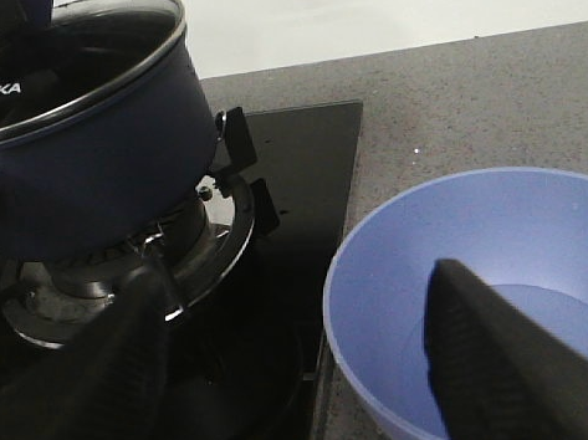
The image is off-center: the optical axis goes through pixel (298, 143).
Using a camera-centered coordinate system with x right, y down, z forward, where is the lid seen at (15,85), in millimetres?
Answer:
(-148, -31, 322)
